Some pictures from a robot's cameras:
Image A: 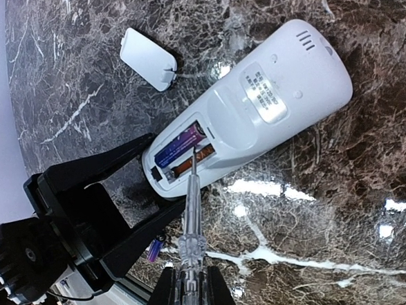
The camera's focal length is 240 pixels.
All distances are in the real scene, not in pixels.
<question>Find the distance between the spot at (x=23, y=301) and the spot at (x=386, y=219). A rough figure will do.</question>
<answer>7 inches</answer>
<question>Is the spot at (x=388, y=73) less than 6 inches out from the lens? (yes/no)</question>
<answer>yes</answer>
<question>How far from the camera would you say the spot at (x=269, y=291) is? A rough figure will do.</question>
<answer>6 inches</answer>
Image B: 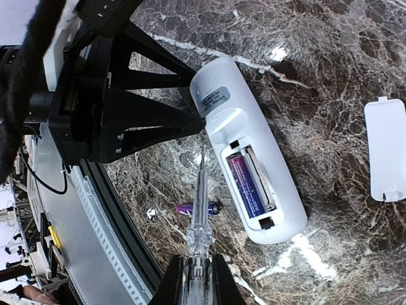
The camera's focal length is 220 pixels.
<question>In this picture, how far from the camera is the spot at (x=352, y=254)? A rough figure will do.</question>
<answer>4 inches</answer>
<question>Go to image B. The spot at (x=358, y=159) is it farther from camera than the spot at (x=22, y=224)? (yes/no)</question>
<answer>no</answer>
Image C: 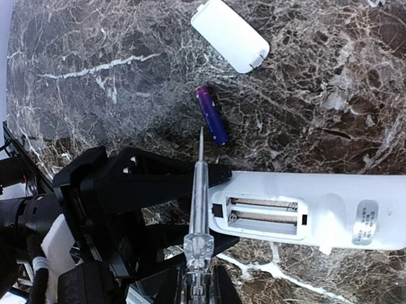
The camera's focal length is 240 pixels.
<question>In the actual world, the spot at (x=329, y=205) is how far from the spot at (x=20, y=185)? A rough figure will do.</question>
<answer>26 inches</answer>
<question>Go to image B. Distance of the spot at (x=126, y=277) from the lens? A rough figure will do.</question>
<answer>11 inches</answer>
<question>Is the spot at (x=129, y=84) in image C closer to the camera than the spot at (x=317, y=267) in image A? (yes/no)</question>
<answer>no</answer>
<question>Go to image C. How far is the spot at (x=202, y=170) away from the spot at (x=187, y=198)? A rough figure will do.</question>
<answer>4 inches</answer>
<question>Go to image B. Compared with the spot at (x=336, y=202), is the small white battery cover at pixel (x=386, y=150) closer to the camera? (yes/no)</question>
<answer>yes</answer>
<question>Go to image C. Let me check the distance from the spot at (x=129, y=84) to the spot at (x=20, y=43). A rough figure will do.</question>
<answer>15 inches</answer>
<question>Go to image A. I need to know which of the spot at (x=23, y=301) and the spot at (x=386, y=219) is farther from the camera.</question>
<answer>the spot at (x=386, y=219)</answer>
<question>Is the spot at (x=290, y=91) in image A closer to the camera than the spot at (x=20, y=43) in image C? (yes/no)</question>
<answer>yes</answer>
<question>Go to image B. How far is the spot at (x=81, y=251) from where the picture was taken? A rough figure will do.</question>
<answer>16 inches</answer>
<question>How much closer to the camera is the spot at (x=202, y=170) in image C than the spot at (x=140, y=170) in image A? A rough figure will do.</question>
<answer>4 inches</answer>
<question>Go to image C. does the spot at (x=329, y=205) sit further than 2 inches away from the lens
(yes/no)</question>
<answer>yes</answer>
